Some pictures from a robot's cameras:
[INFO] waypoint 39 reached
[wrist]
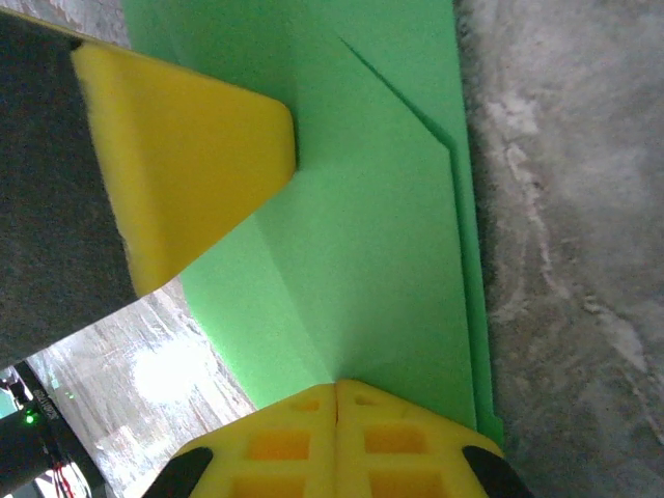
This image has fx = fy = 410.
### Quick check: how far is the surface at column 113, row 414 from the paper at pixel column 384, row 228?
I'd say 23.8 centimeters.

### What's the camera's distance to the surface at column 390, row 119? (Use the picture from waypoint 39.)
Around 6.5 centimeters.

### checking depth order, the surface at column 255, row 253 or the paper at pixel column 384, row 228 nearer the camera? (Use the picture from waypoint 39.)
Closer: the paper at pixel column 384, row 228

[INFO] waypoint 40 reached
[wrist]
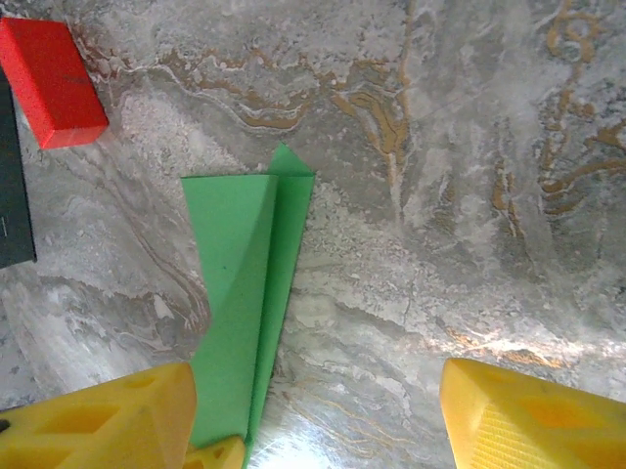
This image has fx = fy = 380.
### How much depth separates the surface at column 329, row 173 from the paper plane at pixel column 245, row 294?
Approximately 3.2 centimeters.

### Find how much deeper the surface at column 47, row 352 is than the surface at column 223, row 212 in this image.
The surface at column 47, row 352 is farther by 32.2 centimeters.

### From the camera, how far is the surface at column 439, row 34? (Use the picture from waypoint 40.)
I'd estimate 10.0 centimeters.

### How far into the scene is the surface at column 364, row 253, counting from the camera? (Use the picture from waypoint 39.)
It's about 7.6 centimeters away.

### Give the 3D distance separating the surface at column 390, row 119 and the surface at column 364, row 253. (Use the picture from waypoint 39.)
About 2.5 centimeters.

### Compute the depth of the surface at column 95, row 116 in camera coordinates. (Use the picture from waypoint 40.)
About 21.2 centimeters from the camera.

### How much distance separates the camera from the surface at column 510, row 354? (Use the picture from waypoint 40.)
Estimated at 11.6 centimeters.

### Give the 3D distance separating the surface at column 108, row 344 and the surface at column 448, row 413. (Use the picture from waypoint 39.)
My estimate is 18.9 centimeters.

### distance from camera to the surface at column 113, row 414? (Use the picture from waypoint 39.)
The camera is 23.7 centimeters from the surface at column 113, row 414.

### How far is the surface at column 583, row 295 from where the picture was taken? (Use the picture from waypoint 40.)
Estimated at 9.9 centimeters.

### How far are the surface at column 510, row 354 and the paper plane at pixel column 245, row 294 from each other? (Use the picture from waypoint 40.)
Close to 10.4 centimeters.

